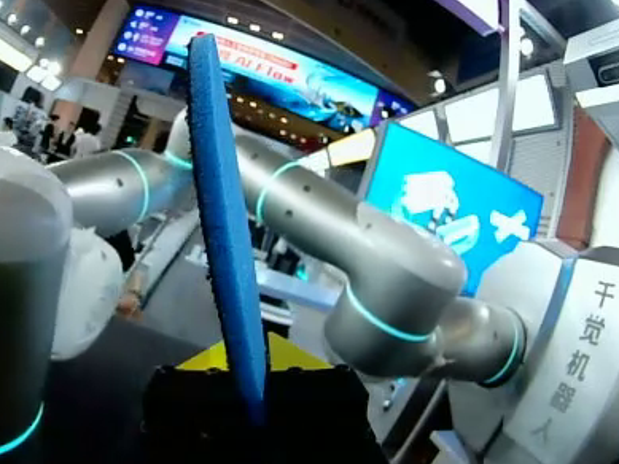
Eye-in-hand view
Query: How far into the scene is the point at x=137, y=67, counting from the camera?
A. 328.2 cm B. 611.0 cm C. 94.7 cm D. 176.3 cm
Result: B.
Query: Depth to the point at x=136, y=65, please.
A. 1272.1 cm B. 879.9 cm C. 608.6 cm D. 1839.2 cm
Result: C.
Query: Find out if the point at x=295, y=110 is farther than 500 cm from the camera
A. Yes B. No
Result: A.
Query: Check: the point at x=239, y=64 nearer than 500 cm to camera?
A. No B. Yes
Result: A.
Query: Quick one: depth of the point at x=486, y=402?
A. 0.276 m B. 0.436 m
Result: B.
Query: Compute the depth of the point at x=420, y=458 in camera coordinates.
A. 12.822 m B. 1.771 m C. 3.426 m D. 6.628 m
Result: B.
